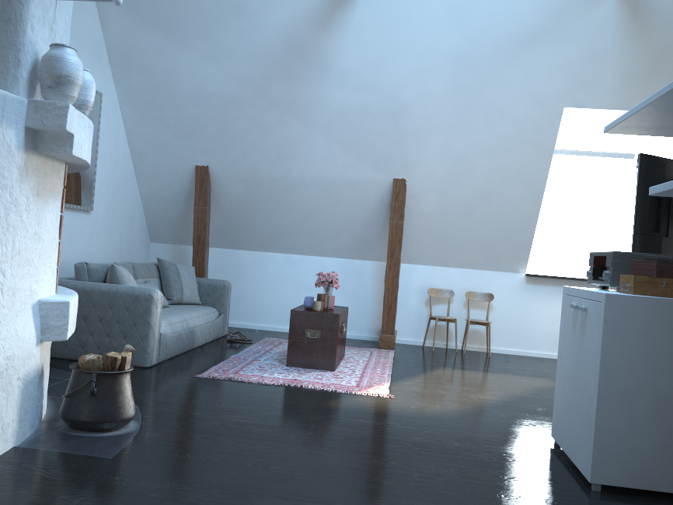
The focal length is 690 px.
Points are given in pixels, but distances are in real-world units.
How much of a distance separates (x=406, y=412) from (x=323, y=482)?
1.61 meters

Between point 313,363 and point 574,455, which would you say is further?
point 313,363

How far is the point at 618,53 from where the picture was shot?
6.31 meters

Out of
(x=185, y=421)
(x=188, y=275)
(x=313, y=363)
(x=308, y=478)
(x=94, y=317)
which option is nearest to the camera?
(x=308, y=478)

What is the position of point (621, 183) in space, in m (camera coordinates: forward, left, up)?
(13.78, -5.61, 1.36)

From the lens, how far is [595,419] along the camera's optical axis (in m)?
3.24

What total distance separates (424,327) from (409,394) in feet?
10.2

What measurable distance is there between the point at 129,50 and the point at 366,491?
547 centimetres

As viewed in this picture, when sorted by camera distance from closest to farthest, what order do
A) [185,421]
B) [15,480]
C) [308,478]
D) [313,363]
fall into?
[15,480] < [308,478] < [185,421] < [313,363]

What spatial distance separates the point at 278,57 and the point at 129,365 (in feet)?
13.3

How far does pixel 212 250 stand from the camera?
8495 millimetres

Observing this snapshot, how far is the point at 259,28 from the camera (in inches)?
259

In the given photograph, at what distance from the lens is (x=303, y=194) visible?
25.5ft

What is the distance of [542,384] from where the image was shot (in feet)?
20.1

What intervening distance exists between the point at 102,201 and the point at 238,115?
66.4 inches

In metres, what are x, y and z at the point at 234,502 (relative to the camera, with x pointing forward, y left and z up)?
(2.68, 0.40, -0.97)

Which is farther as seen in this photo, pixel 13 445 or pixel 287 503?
pixel 13 445

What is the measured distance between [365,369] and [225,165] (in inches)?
117

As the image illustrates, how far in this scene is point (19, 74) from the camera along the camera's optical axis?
10.2ft

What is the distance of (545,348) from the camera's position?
8079 mm

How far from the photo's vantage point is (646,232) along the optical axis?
404 cm

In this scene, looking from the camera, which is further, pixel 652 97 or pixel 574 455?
pixel 574 455

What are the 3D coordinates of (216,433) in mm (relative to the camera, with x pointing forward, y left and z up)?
(3641, 638, -957)
